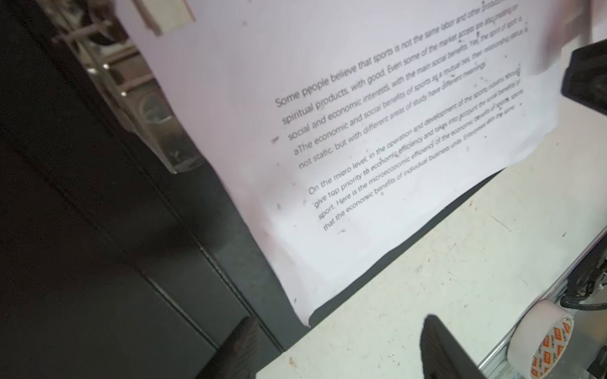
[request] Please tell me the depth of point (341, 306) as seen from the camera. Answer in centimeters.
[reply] 17
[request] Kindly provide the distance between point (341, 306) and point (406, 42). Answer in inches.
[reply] 5
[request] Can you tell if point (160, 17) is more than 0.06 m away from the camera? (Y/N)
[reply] Y.
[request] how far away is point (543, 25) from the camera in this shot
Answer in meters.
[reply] 0.15
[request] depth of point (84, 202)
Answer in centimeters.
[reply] 10
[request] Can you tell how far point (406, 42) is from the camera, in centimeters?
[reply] 12
